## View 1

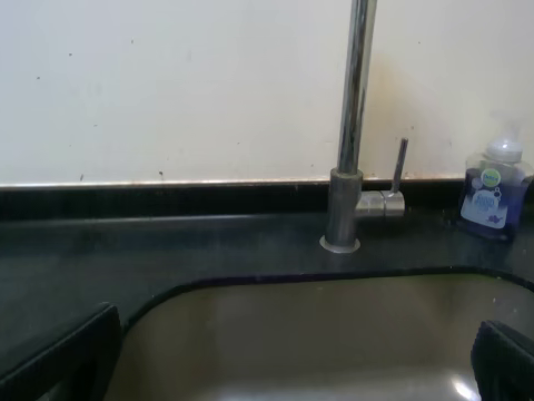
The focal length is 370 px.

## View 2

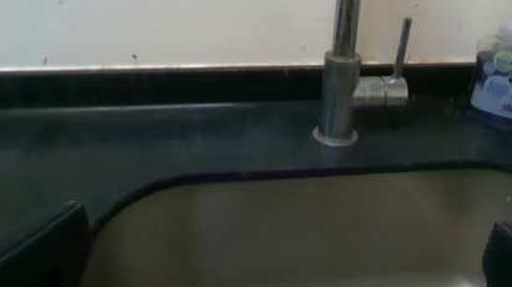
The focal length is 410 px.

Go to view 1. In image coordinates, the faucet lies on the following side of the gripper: right.
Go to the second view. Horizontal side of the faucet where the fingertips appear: left
